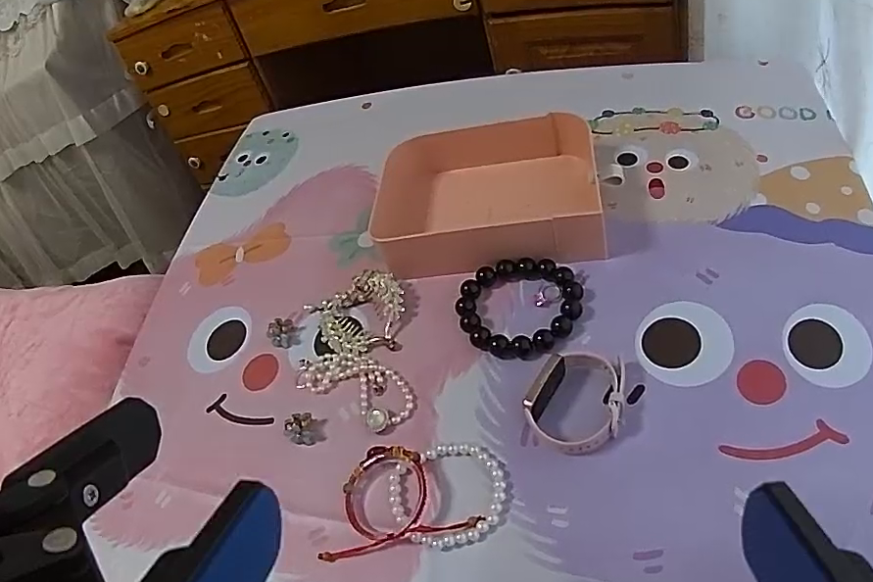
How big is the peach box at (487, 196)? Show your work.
Actual size ≈ 18.6 cm
Edge pixels: (374, 211), (596, 183)
Apparent size = √((596 - 374)² + (211 - 183)²) = 224 px
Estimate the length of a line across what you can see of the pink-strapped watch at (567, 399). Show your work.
Actual size ≈ 6.0 cm
Edge pixels: (529, 389), (621, 415)
Apparent size = √((621 - 529)² + (415 - 389)²) = 96 px
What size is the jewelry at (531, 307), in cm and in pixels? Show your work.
Actual size ≈ 9.0 cm
Edge pixels: (456, 307), (582, 307)
Apparent size = 582 - 456 = 126 px
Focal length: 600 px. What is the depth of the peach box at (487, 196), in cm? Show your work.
Distance from the camera = focal length · actual size / apparent size = 600 · 18.6 / 224 = 49.8 cm
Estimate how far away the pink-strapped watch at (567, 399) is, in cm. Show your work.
Distance from the camera = focal length · actual size / apparent size = 600 · 6.0 / 96 = 37.5 cm
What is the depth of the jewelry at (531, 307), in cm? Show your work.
Distance from the camera = focal length · actual size / apparent size = 600 · 9.0 / 126 = 42.9 cm
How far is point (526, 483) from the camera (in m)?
0.35
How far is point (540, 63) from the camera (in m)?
1.04
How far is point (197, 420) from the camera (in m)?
0.43
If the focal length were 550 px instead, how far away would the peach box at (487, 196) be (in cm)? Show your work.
Distance from the camera = focal length · actual size / apparent size = 550 · 18.6 / 224 = 45.7 cm
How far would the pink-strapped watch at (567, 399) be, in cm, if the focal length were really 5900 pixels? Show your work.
Distance from the camera = focal length · actual size / apparent size = 5900 · 6.0 / 96 = 368.8 cm
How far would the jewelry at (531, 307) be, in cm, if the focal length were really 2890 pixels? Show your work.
Distance from the camera = focal length · actual size / apparent size = 2890 · 9.0 / 126 = 206.4 cm
